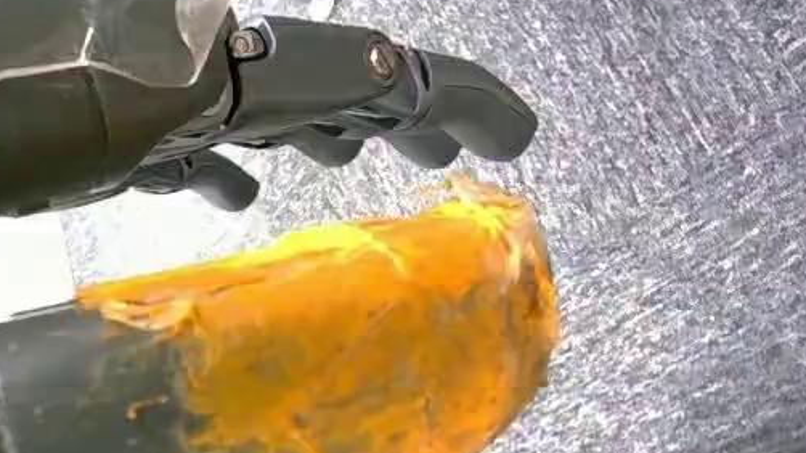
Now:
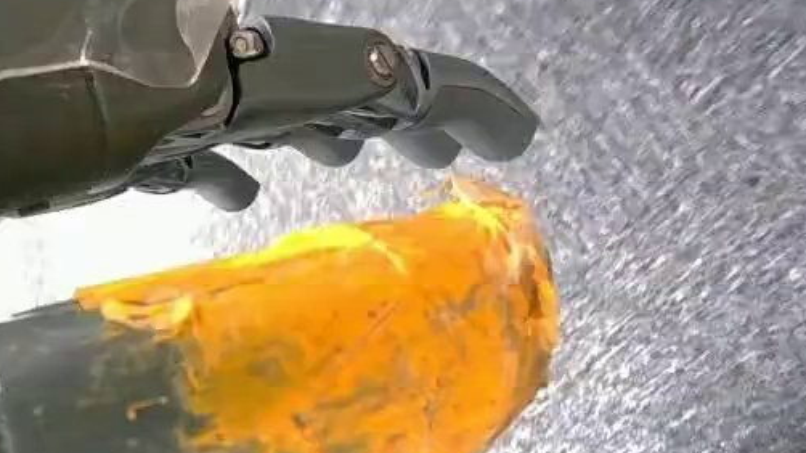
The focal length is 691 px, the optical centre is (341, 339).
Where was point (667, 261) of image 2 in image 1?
[720, 226]
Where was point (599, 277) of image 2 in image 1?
[645, 233]
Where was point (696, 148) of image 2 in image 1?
[776, 107]
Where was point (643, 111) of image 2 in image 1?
[725, 57]
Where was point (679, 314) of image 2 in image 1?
[724, 283]
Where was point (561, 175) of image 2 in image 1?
[623, 118]
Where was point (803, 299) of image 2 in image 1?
out of view
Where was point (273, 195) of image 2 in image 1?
hidden
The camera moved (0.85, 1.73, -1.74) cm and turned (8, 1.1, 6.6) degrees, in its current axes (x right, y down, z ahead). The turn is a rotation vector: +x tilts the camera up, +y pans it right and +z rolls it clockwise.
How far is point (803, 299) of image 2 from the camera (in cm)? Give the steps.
Match in image 1: out of view, so can't triangulate
Depth by eye ≈ 48.2 cm
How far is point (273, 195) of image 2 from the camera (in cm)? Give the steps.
Match in image 1: hidden, so can't triangulate
Depth by eye ≈ 86.6 cm
